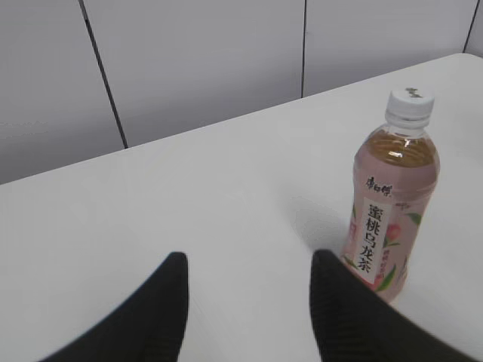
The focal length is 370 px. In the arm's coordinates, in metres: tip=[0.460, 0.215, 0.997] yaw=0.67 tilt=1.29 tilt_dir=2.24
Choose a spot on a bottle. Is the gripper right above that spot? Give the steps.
Bottle: pixel (389, 219)
Spot straight below the gripper: below the picture
Error right in the picture ≈ 0.114 m
Error up in the picture ≈ 0.141 m
Picture right, in the arm's axes = (cos(yaw), sin(yaw)) = (cos(0.67), sin(0.67)) = (0.784, 0.621)
Picture up, in the arm's axes = (-sin(yaw), cos(yaw)) = (-0.621, 0.784)
Move = error right × picture right + error up × picture up = 0.114 × (0.784, 0.621) + 0.141 × (-0.621, 0.784) = (0.002, 0.181) m
Target = tip + move = (0.460, 0.215) + (0.002, 0.181) = (0.462, 0.396) m
Distance to move = √(0.002² + 0.181²) = 0.181 m
Lined up (within 0.02 m)? 0.181 ≥ 0.02, so no
